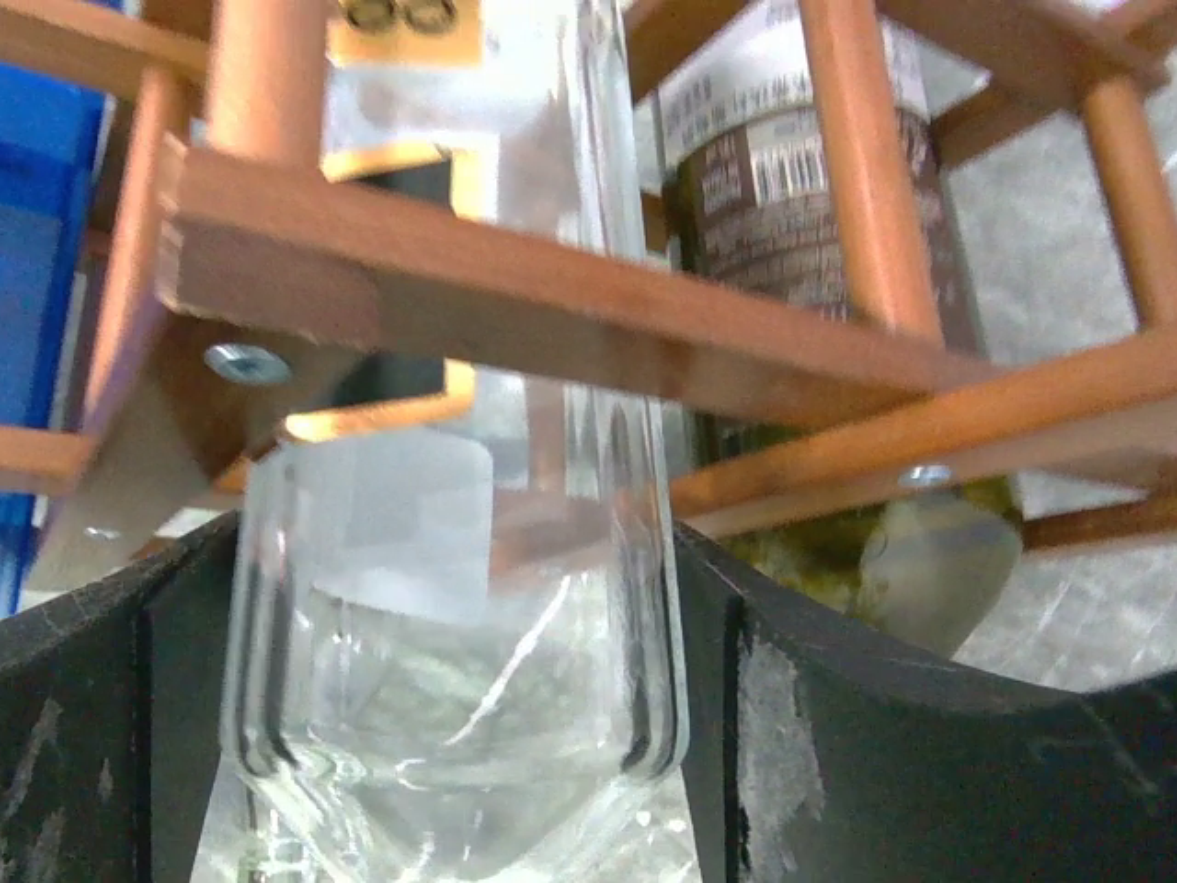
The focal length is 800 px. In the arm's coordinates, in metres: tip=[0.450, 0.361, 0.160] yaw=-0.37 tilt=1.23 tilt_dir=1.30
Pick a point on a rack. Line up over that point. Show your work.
Rack: at (1122, 414)
Where the gripper would land: (454, 537)
Offset right in the picture ≈ 0.096 m
Offset up in the picture ≈ 0.003 m
Picture right, in the arm's axes = (cos(yaw), sin(yaw)) = (cos(-0.37), sin(-0.37)) = (0.932, -0.362)
Picture up, in the arm's axes = (-sin(yaw), cos(yaw)) = (0.362, 0.932)
Move = offset right × picture right + offset up × picture up = 0.096 × (0.932, -0.362) + 0.003 × (0.362, 0.932) = (0.091, -0.032) m
Target = tip + move = (0.450, 0.361) + (0.091, -0.032) = (0.541, 0.329) m
Length of the move = √(0.091² + (-0.032)²) = 0.096 m
Lined up already (within 0.02 m)? 0.096 ≥ 0.02, so no
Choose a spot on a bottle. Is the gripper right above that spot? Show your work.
Bottle: at (907, 561)
Where the gripper would land: (454, 537)
Offset right in the picture ≈ 0.087 m
Offset up in the picture ≈ 0.000 m
Picture right, in the arm's axes = (cos(yaw), sin(yaw)) = (cos(-0.37), sin(-0.37)) = (0.932, -0.362)
Picture up, in the arm's axes = (-sin(yaw), cos(yaw)) = (0.362, 0.932)
Move = offset right × picture right + offset up × picture up = 0.087 × (0.932, -0.362) + 0.000 × (0.362, 0.932) = (0.081, -0.031) m
Target = tip + move = (0.450, 0.361) + (0.081, -0.031) = (0.531, 0.330) m
Length of the move = √(0.081² + (-0.031)²) = 0.087 m
Lined up (within 0.02 m)? 0.087 ≥ 0.02, so no
